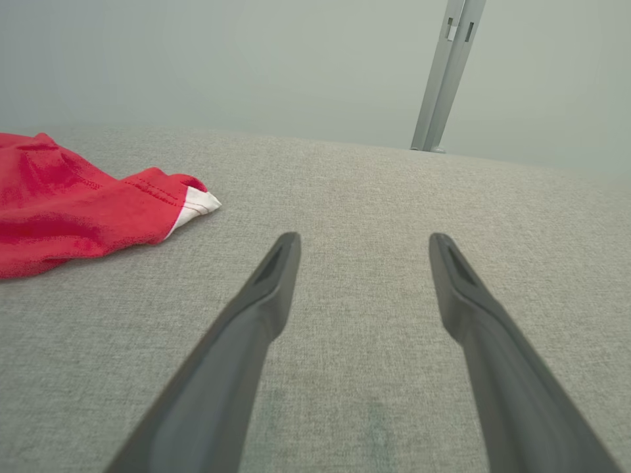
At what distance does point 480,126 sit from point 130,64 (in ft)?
2.431

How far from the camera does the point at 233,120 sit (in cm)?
69.5

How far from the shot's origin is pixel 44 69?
2.101ft

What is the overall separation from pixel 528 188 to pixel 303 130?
1.611 ft

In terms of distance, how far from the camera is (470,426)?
14.4 centimetres

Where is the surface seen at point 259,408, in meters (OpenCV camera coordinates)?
(-0.025, 0.077, 0.149)

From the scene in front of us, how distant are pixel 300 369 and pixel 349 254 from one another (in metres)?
0.086

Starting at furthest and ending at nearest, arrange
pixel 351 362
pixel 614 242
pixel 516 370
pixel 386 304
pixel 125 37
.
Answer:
1. pixel 125 37
2. pixel 614 242
3. pixel 386 304
4. pixel 351 362
5. pixel 516 370

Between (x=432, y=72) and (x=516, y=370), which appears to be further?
(x=432, y=72)

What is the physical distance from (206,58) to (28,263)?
1.834 feet

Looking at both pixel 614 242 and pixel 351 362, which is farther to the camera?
pixel 614 242

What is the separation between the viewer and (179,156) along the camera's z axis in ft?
1.043

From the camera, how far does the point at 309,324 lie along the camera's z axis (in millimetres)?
180

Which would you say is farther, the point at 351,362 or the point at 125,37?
the point at 125,37

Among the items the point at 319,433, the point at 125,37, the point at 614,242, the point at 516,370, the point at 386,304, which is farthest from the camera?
the point at 125,37

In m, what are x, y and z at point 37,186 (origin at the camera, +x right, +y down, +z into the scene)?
(-0.181, -0.033, 0.223)

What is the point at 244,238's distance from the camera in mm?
229

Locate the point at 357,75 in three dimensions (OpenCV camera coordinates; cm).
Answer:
(8.5, -32.5, 62.4)

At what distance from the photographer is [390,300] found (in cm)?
19.4

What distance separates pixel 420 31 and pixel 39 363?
69.1 centimetres

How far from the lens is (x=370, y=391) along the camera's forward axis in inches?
6.09

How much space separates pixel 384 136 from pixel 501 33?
0.306m

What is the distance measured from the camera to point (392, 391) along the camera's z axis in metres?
0.155
